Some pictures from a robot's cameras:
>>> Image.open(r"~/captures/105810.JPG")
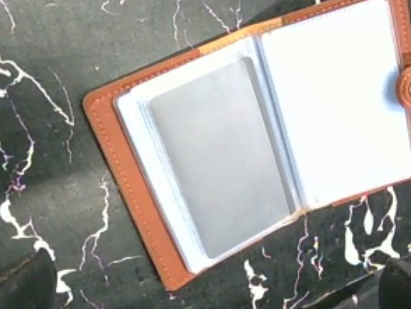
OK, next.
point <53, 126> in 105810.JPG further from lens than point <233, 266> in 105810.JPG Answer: No.
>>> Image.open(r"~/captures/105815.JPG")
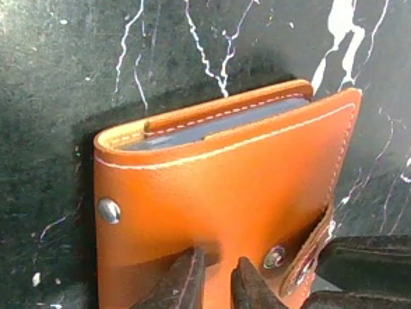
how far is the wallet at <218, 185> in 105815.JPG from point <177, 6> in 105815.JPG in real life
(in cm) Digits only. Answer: 4
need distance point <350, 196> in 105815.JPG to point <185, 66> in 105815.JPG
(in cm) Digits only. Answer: 12
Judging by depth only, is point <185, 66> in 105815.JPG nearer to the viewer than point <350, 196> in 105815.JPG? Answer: Yes.
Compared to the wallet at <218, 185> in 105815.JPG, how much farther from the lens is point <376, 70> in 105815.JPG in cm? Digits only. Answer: 6
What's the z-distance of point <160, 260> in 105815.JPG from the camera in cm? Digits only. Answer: 14
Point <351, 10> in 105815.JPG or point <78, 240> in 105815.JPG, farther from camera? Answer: point <351, 10> in 105815.JPG
